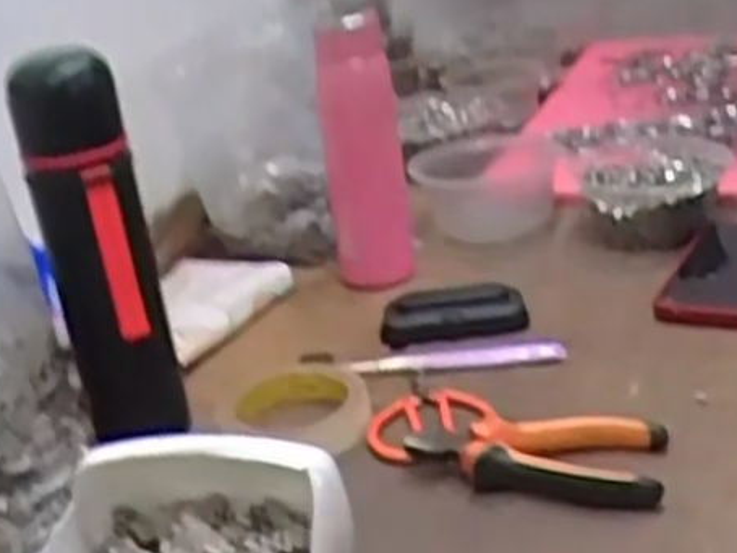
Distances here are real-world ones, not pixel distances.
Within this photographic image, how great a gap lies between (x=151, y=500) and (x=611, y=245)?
19.84 inches

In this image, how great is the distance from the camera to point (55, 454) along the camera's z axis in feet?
2.30

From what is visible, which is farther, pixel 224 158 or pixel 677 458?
pixel 224 158

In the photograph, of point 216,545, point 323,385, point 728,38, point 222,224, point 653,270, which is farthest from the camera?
point 728,38

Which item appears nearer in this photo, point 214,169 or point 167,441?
point 167,441

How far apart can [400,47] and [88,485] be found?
1.00 meters

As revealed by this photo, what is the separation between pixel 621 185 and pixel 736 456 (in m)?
0.39

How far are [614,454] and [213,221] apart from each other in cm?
48.3

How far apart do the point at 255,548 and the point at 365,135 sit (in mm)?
448

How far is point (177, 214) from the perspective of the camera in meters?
1.06

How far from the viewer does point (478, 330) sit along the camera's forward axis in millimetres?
900

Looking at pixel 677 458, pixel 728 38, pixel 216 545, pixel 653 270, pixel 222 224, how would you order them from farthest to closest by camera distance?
pixel 728 38
pixel 222 224
pixel 653 270
pixel 677 458
pixel 216 545

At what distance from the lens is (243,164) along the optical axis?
1082 millimetres

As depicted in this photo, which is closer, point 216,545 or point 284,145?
point 216,545

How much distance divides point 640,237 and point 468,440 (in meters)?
0.35

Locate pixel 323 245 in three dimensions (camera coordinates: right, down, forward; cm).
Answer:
(-3.9, -2.7, 104.8)

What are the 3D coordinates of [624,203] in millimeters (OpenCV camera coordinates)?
(215, -61, 1002)

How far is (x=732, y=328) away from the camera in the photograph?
820 mm

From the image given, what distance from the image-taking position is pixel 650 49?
1511 mm

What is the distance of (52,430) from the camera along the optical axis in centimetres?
70.2

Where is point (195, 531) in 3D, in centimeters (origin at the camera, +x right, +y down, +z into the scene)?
(-8.6, 12.7, 60.4)

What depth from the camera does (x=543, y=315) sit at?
0.89m

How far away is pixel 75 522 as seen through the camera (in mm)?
634
